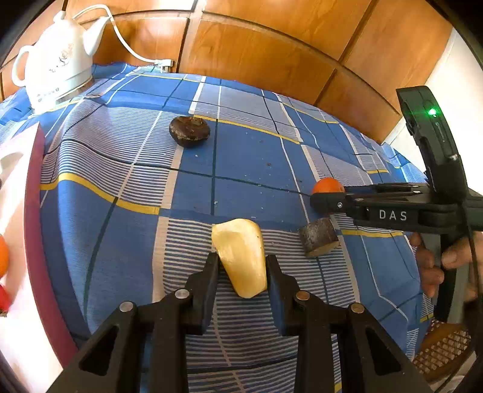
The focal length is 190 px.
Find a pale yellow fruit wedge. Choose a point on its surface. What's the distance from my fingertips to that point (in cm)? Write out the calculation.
Where the fingertips would meet: at (239, 259), depth ≈ 13.1 cm
Pale yellow fruit wedge: at (240, 257), depth ≈ 10.3 cm
Forward = object depth - fingertip depth = 10.3 - 13.1 = -2.8 cm
Right of the fingertips ≈ 0.0 cm
Down from the fingertips ≈ -0.9 cm
Distance = sqrt(forward^2 + right^2 + down^2) = sqrt((-2.8)^2 + 0.0^2 + (-0.9)^2) = 2.9 cm
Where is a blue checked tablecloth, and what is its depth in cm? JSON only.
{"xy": [247, 157], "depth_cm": 20.2}
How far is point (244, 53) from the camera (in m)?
0.318
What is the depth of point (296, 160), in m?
0.234
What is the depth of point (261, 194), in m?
0.175
